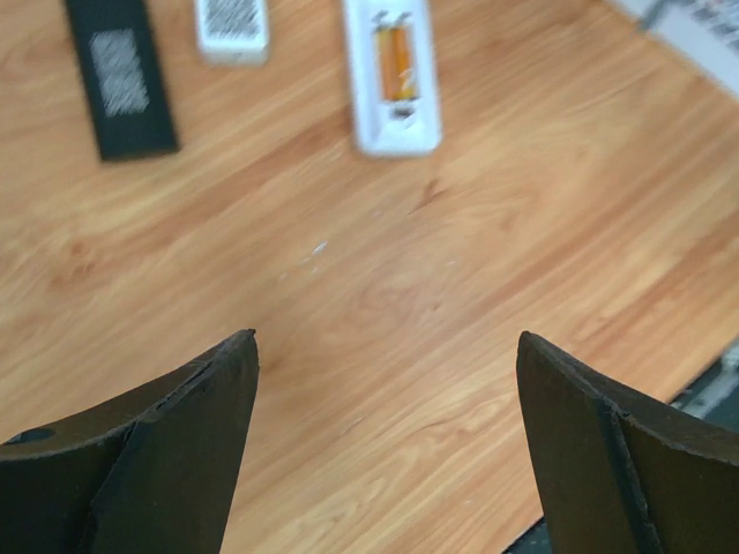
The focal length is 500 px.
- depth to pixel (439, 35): 31cm
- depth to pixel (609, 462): 8cm
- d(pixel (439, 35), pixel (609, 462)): 29cm
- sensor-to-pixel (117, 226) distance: 27cm
